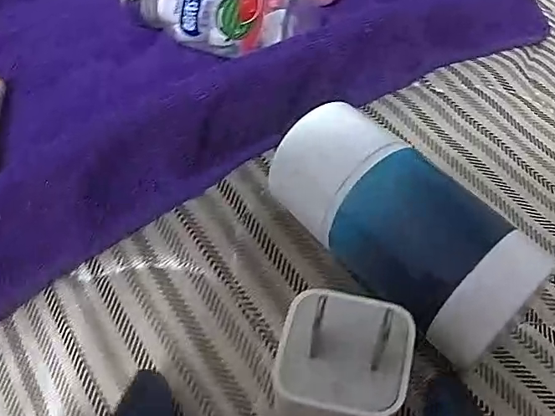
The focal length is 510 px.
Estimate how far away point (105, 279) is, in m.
0.143
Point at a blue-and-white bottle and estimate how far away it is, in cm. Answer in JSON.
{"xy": [411, 220], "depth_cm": 11.6}
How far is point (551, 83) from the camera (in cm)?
20.2
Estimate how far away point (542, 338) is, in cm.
13.2
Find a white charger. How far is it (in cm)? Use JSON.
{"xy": [344, 379], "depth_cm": 10.0}
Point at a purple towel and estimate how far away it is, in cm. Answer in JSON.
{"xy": [72, 69], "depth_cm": 19.6}
